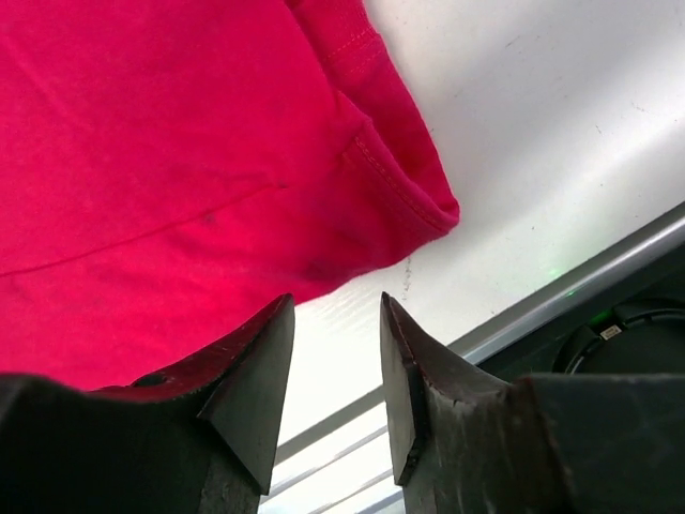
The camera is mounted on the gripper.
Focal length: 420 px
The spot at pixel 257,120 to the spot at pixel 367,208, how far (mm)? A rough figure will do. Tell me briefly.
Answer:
It comes to 49 mm.
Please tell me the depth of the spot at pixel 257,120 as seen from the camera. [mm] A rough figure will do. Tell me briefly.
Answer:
141 mm, roughly.
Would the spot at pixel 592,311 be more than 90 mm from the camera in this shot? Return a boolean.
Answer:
true
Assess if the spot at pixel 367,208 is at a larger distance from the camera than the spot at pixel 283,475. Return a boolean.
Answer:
false
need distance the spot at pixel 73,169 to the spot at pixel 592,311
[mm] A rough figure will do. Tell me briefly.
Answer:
Straight line: 210 mm.
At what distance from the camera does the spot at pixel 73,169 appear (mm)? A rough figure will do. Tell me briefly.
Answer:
The depth is 146 mm.
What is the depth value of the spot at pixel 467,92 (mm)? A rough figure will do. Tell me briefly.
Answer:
I'd estimate 145 mm.
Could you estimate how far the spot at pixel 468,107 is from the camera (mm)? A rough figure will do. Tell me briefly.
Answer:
The depth is 147 mm.
